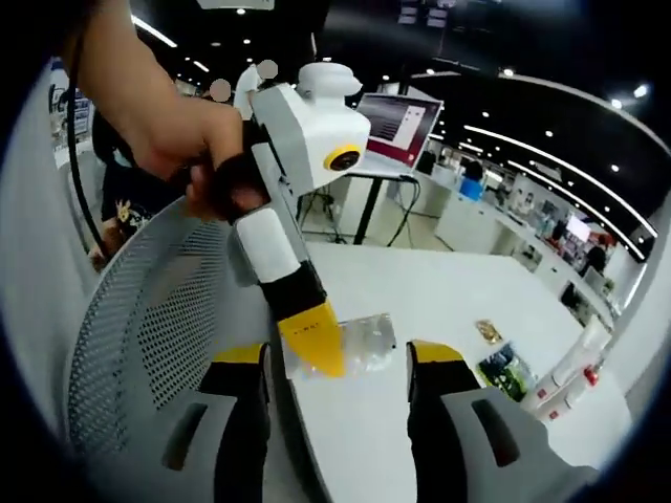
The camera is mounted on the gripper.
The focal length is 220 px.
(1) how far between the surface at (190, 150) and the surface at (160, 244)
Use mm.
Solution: That's roughly 78 millimetres.
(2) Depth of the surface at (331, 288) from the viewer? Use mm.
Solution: Looks like 373 millimetres.
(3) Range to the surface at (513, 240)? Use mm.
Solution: 2615 millimetres, roughly.
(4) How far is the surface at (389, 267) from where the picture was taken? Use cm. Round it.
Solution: Estimated at 48 centimetres.
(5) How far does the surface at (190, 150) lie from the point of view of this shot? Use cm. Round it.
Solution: It's 10 centimetres away.
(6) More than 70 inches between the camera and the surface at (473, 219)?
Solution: yes
